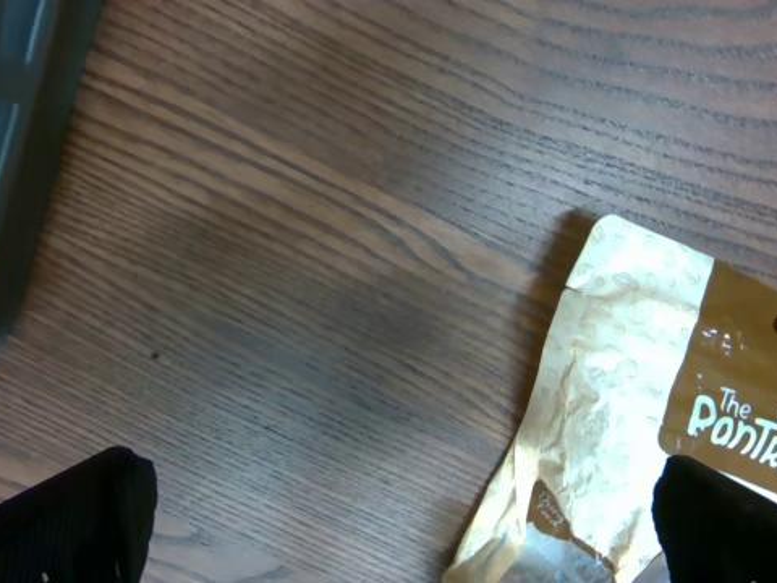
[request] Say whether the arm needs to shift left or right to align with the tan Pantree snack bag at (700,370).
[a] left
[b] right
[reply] [b] right
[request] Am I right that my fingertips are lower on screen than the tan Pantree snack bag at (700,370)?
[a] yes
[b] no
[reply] [a] yes
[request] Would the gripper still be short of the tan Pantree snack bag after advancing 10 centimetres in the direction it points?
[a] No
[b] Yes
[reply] [a] No
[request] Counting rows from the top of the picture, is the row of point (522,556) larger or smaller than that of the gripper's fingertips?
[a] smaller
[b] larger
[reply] [b] larger
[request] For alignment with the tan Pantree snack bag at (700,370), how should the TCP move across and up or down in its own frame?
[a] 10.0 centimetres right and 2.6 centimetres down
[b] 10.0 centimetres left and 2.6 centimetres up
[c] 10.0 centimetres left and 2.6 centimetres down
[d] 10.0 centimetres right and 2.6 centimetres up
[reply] [a] 10.0 centimetres right and 2.6 centimetres down
